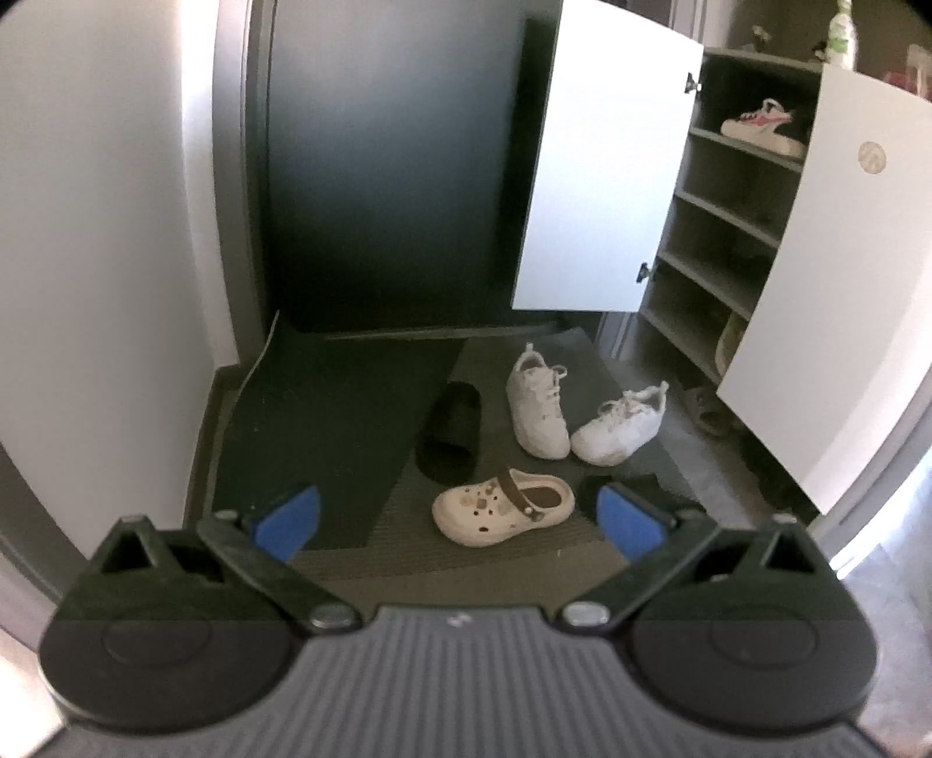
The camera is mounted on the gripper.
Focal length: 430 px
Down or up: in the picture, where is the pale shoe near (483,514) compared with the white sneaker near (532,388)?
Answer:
down
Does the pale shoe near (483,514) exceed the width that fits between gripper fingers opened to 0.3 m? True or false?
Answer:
False
